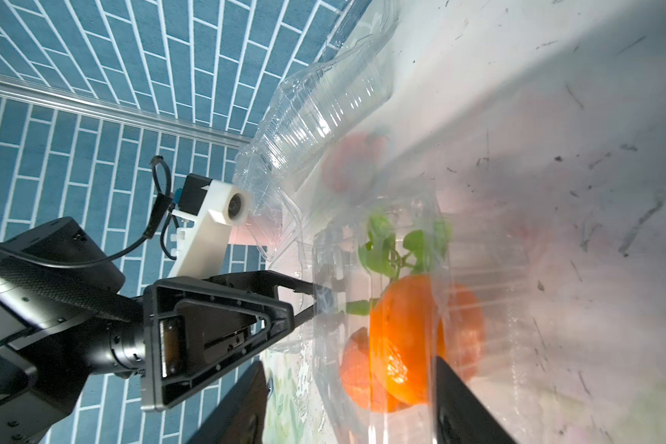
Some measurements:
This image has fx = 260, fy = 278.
How far does the camera sit from the orange at column 404, row 342 in centimeters? Reply in plain English.
Roughly 12.4 cm.

Lateral offset, tool tip to the orange at column 404, row 342 in centimeters? Reply in plain English.
It's 3.0 cm to the right.

